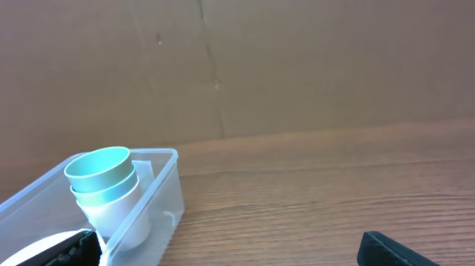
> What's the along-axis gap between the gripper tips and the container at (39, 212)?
Approximately 0.218 m.
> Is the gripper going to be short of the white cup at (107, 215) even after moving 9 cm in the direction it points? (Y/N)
Y.
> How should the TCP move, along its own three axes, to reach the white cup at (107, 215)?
In the end effector's own frame, reaching the white cup at (107, 215) takes a move of 0.139 m to the left, 0.132 m down and 0.182 m forward.
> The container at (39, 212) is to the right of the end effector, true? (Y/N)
N.
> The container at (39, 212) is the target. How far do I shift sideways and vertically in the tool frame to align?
The gripper should go 0.249 m to the left and 0.158 m down.
